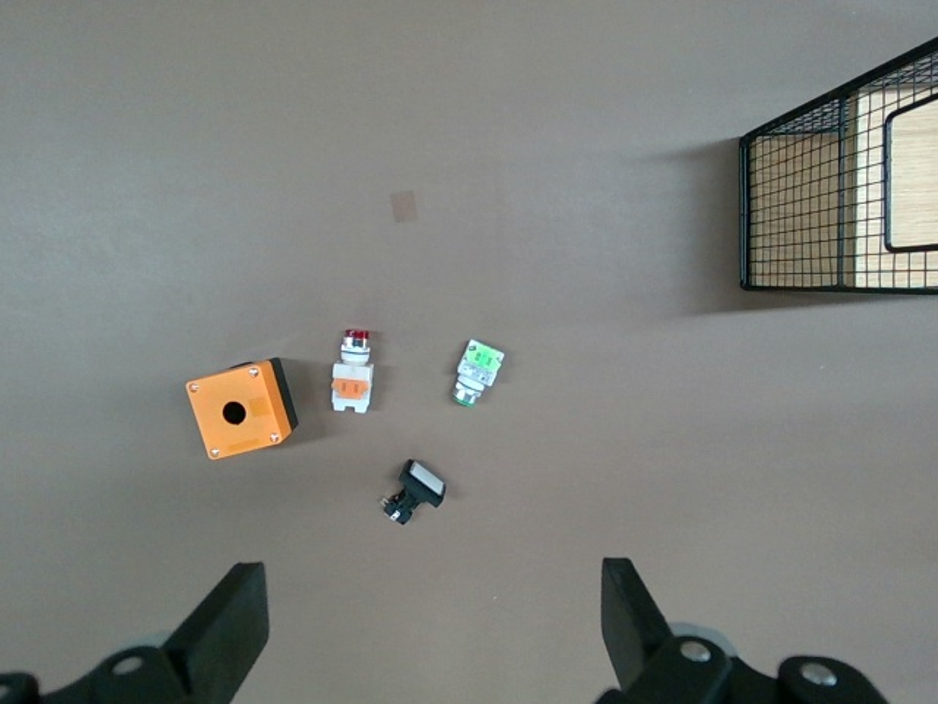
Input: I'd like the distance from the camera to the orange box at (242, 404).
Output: 52.4 cm
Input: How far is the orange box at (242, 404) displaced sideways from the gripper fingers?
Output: 20.4 cm left
